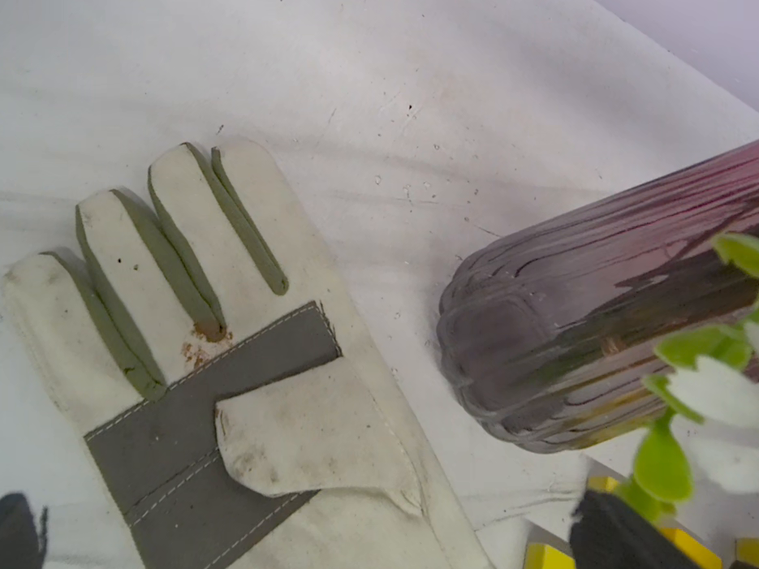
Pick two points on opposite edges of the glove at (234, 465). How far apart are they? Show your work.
True size ≈ 13.5 cm
Endpoints: (127, 524), (393, 380)
Size in pixels = √((393 - 127)² + (524 - 380)²) = 302 px
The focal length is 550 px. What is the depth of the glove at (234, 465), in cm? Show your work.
Distance from the camera = focal length · true size / size in pixels = 550 · 13.5 / 302 = 24.6 cm
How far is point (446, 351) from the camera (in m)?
0.296
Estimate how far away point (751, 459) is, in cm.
9.5
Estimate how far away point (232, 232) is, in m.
0.282
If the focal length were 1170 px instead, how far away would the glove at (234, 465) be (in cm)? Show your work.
Distance from the camera = focal length · true size / size in pixels = 1170 · 13.5 / 302 = 52.3 cm
